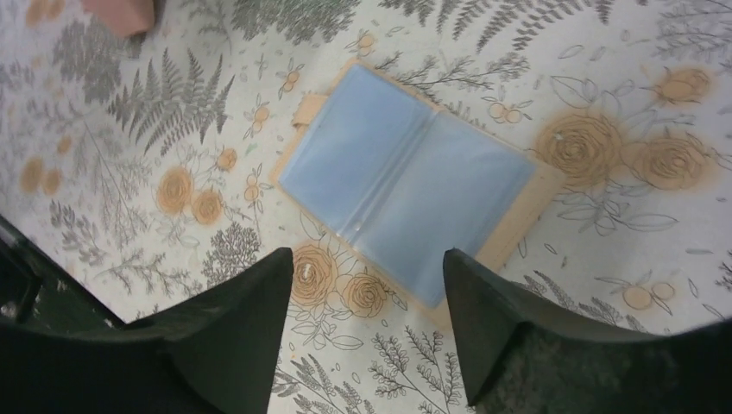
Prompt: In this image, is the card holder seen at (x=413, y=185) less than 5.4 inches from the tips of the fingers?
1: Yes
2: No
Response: 1

